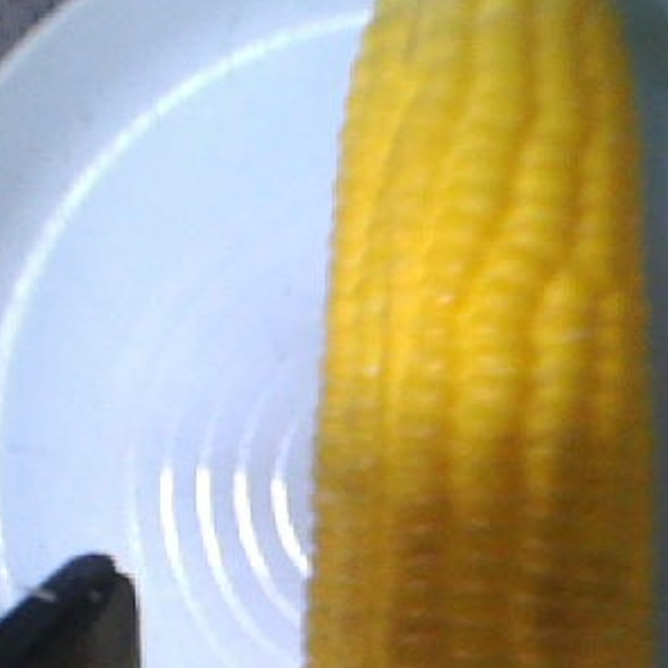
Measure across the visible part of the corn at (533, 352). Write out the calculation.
Physical size: about 4.2 cm
Endpoints: (327, 347), (647, 355)
Apparent size = sqrt((647 - 327)^2 + (355 - 347)^2) = 320 px
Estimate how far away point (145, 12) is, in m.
0.18
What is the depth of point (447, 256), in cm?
14.2
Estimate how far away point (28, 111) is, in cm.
18.2
